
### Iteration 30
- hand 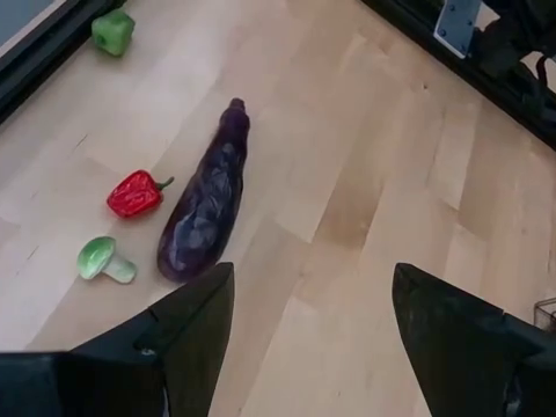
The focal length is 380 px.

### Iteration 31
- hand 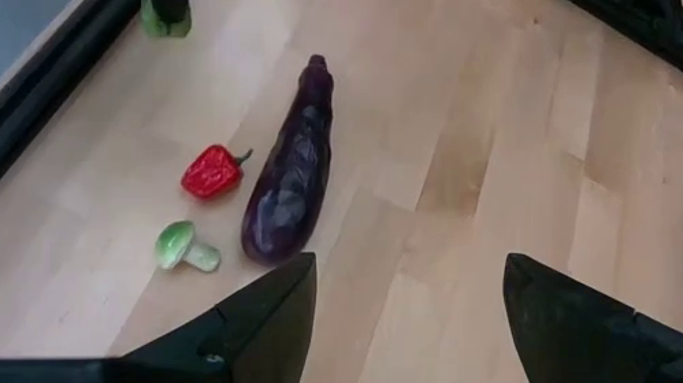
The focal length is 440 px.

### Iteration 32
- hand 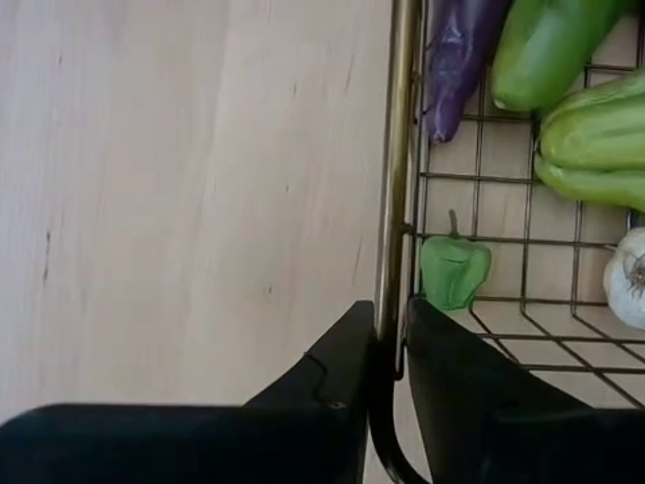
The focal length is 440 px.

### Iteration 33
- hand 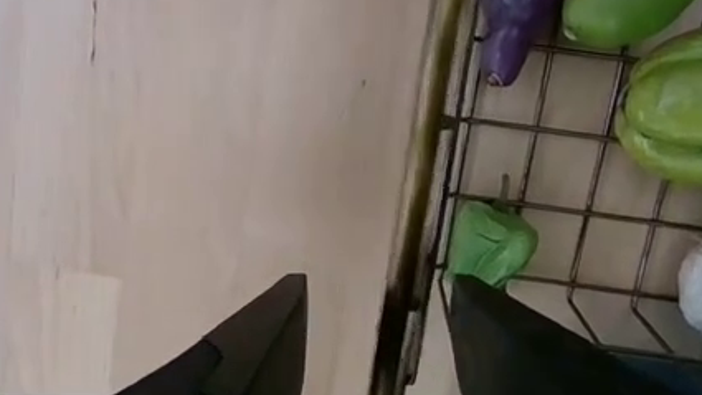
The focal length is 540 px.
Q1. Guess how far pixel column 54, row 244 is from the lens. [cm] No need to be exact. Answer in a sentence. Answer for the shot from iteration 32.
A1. That's 20 centimeters.

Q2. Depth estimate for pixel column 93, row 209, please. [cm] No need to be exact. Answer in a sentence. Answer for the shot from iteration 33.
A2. Pixel column 93, row 209 sits about 21 centimeters away.

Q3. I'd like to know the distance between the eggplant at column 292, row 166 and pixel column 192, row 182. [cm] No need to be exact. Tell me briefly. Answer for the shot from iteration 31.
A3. About 6 centimeters apart.

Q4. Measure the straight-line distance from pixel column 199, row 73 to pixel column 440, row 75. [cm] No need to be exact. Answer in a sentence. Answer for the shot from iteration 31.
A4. They're about 20 centimeters apart.

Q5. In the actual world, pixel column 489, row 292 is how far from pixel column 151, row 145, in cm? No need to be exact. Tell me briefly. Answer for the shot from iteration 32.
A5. 17 centimeters

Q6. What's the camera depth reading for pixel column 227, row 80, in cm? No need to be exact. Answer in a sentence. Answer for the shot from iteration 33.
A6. It's roughly 20 centimeters from the lens.

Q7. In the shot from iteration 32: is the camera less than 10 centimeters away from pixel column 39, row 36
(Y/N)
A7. N

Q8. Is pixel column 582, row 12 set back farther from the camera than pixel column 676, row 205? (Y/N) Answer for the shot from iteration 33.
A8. N

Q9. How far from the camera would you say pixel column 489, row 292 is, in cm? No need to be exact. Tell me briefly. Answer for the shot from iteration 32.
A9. Around 20 centimeters.

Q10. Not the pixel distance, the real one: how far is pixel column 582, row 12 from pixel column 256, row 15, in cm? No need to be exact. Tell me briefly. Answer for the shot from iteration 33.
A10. Roughly 11 centimeters in a straight line.

